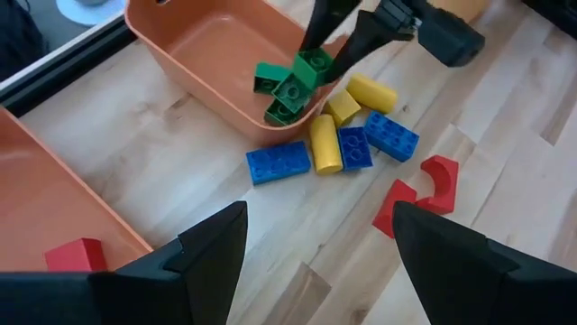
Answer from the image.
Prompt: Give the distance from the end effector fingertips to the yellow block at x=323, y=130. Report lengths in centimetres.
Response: 21.8 cm.

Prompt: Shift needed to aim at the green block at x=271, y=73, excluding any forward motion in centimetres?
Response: 3.3 cm left / 4.0 cm up.

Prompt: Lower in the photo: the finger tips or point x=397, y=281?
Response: Point x=397, y=281.

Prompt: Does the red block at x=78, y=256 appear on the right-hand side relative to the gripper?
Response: No.

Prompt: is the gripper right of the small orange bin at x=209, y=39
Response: Yes.

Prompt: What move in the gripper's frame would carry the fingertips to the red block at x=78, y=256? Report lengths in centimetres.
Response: 18.8 cm left / 9.9 cm down / 10.4 cm forward.

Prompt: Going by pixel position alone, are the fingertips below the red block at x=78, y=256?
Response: No.

